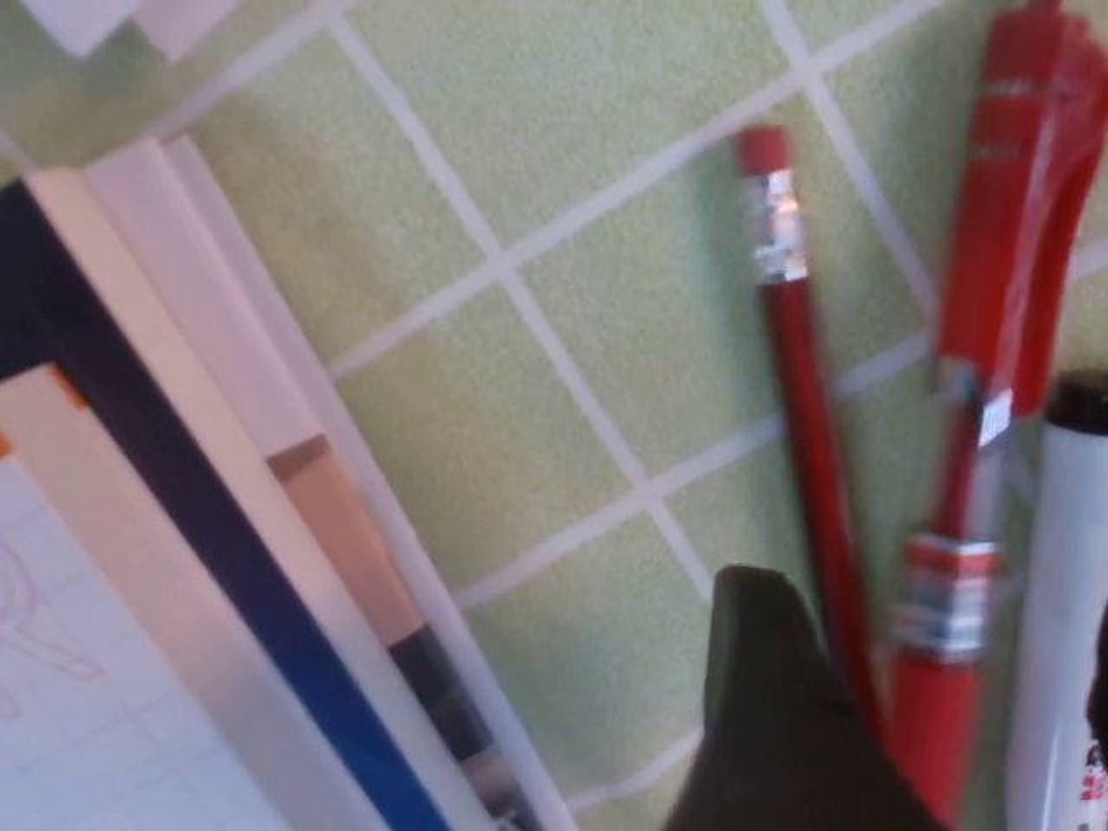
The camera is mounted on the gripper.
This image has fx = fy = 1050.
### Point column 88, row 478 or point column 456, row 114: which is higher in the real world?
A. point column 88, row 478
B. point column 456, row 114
A

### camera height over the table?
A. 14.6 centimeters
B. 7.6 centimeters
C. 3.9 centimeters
A

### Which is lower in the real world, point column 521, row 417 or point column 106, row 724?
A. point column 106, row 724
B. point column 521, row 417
B

